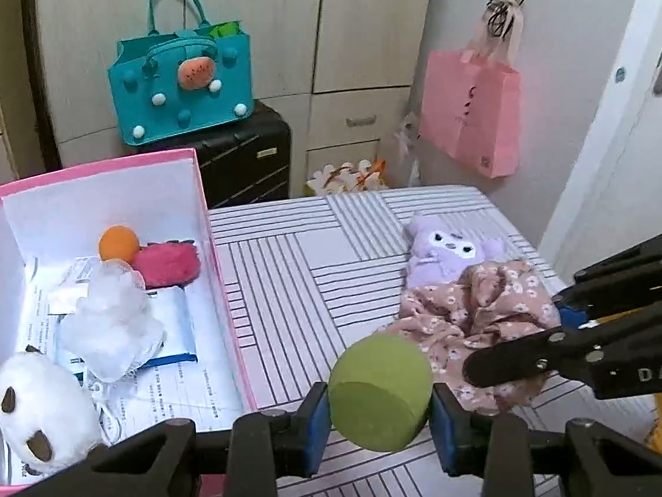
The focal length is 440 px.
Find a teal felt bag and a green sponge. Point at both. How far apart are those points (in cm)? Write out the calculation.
Teal felt bag: pixel (158, 104), depth ~ 74.2 cm
Green sponge: pixel (379, 383), depth ~ 13.8 cm
Difference across the image ~ 59.3 cm
Depth difference = 74.2 - 13.8 = 60.4 cm
Straight-line distance = sqrt(difference across the image**2 + depth difference**2) = sqrt(59.3**2 + 60.4**2) = 84.6 cm
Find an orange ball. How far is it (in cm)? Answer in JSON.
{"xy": [118, 242], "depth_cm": 34.0}
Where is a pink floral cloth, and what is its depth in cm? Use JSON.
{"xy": [496, 301], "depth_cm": 19.8}
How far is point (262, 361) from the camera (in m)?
0.343
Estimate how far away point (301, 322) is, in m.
0.378
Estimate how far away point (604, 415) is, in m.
0.352
